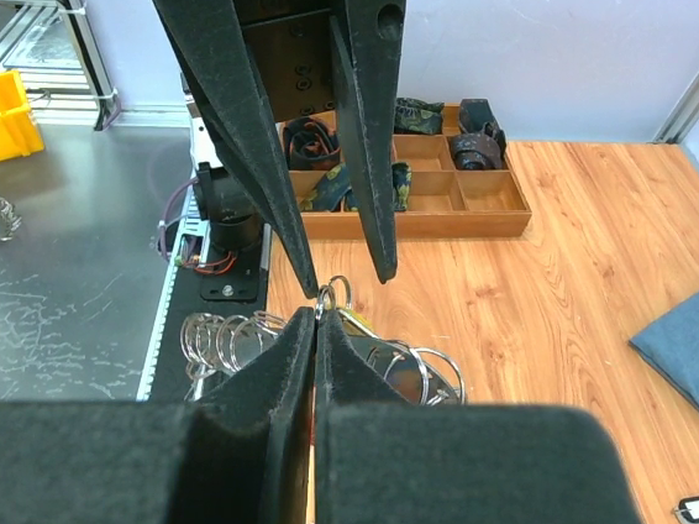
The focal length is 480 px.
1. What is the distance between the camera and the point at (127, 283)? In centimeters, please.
I'd estimate 60.1cm.
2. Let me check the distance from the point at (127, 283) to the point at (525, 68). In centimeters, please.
Just about 70.3cm.
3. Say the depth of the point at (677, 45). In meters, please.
Looks like 0.782m.
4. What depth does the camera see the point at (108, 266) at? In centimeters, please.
About 61.6cm.
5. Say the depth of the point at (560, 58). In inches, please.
I'd estimate 31.2in.
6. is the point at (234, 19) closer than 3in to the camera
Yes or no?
no
